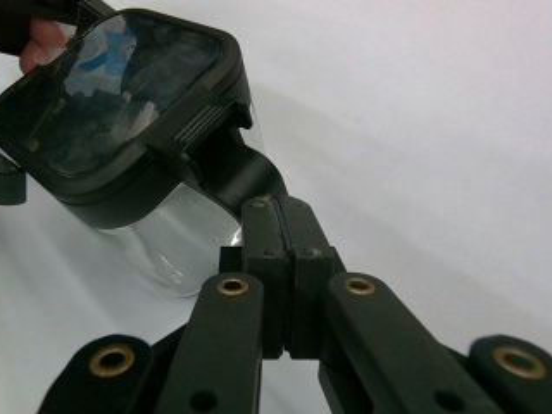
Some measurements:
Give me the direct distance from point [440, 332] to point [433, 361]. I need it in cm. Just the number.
9.9
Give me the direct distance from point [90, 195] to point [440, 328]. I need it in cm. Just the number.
12.9
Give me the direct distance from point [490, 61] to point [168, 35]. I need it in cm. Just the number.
17.8
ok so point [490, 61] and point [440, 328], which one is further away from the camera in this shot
point [490, 61]
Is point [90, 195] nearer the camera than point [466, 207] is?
Yes
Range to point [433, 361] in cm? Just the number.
5.5
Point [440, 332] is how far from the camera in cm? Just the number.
14.3
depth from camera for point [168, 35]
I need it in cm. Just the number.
12.5
